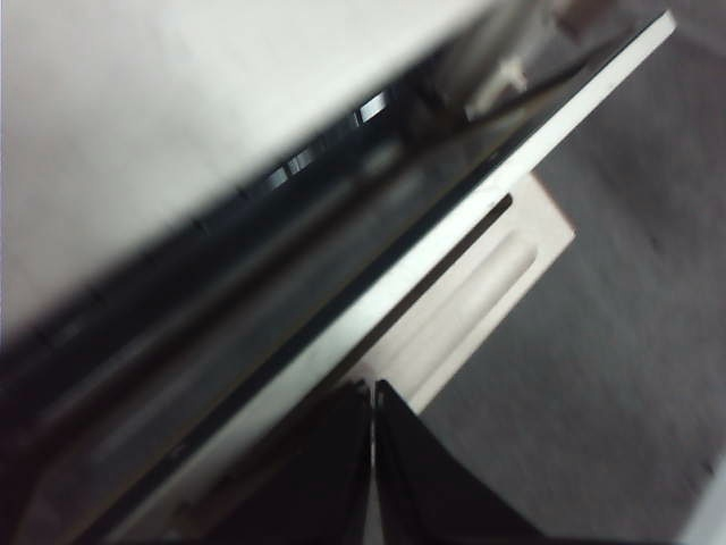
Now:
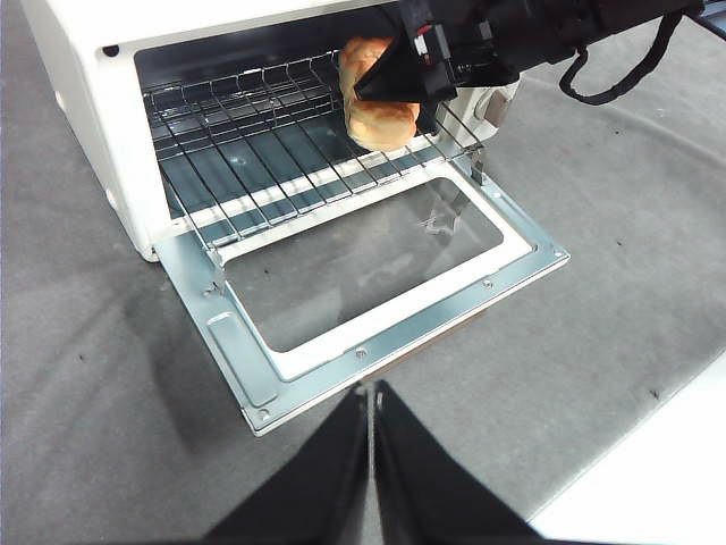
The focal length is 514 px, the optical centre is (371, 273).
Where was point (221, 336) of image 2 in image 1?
out of view
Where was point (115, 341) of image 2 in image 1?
out of view
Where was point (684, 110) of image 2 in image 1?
out of view
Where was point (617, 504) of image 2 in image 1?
out of view
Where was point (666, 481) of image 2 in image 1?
out of view
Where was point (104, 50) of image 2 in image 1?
out of view
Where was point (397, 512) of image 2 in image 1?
on the gripper
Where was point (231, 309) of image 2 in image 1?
out of view
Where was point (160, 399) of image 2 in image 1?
out of view
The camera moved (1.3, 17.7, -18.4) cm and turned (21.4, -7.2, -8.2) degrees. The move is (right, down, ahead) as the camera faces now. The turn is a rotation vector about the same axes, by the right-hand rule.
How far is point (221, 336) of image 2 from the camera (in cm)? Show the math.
Same point in image 1: out of view, so can't triangulate
Depth ≈ 34.0 cm
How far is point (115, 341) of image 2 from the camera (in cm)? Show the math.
Same point in image 1: out of view, so can't triangulate
Depth ≈ 37.2 cm
